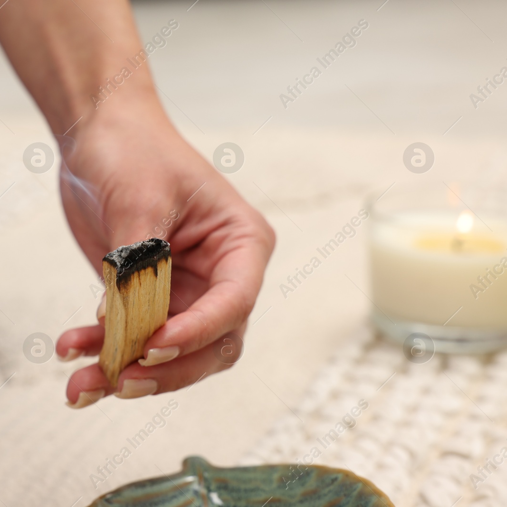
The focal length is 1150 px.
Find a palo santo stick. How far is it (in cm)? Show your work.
Position in the image: (133, 301)
Edges: (112, 385), (150, 239)
Size in pixels = √((150 - 112)² + (385 - 239)²) = 151 px
Actual size ≈ 5.2 cm
Depth = focal length × actual size / size in pixels = 1150 × 5.2 / 151 = 39.6 cm
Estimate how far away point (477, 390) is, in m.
0.566
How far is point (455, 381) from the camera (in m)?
0.575
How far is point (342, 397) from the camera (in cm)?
56.6
